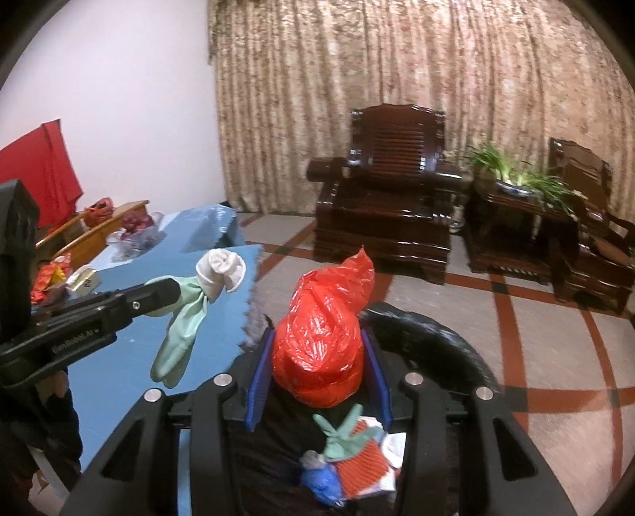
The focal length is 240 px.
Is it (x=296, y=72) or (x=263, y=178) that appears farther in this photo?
(x=263, y=178)

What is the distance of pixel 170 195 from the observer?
1.906m

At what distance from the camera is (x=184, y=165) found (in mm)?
1986

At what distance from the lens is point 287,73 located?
169.6 cm

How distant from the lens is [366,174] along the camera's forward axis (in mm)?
1659

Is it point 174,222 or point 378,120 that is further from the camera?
point 378,120

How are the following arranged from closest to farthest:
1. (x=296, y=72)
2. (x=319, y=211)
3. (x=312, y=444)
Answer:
(x=312, y=444), (x=319, y=211), (x=296, y=72)

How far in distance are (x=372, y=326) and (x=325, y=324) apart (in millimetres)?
246

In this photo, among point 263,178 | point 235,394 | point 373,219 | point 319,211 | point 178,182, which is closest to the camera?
point 235,394

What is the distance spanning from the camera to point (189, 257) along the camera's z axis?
0.604m

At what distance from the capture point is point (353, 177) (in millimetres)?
1649

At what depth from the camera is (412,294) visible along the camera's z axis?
46.52 inches

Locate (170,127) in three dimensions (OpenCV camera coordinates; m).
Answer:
(-1.378, -1.341, 1.691)

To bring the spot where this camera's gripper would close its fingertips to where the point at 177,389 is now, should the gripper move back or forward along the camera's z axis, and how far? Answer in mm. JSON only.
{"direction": "forward", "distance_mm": 147}

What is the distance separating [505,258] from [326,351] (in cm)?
156.8

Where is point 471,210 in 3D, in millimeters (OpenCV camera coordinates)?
(1145, -447, 1521)

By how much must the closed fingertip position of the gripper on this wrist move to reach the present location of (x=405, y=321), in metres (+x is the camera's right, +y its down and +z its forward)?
(0.121, 0.035, 0.188)

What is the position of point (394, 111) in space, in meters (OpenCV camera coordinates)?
(0.560, -1.158, 1.449)

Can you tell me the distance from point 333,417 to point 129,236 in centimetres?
80.5

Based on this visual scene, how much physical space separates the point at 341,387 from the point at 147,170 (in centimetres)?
231.0

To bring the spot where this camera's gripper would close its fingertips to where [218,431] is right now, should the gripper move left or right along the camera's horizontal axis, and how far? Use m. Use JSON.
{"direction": "left", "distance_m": 0.028}

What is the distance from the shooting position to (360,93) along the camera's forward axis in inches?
60.67

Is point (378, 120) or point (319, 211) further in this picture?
point (378, 120)

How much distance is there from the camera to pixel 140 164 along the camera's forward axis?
1.523m

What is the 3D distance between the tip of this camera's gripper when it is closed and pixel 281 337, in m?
0.030

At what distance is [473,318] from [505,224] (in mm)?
1057

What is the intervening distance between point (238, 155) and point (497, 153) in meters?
2.401
